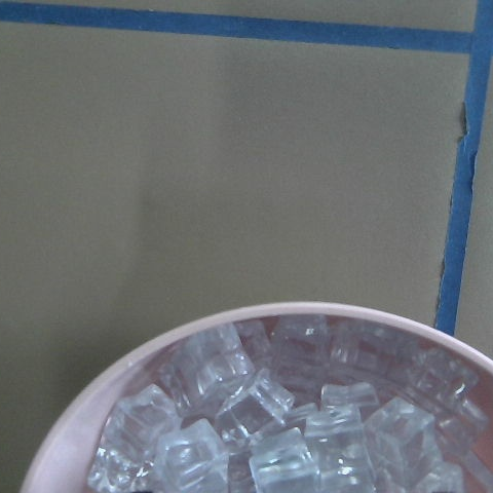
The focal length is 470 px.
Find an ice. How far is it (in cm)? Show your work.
Location: (191, 459)
Endpoints: (156, 456), (228, 456)
Size in the image = 228 − 156 = 72 px
Physical size ≈ 3.0 cm
Distance = focal length × physical size ÷ size in the image = 470 × 3.0 ÷ 72 = 19.6 cm
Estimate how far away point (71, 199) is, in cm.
25.1
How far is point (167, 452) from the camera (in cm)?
19.7
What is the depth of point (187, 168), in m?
0.246
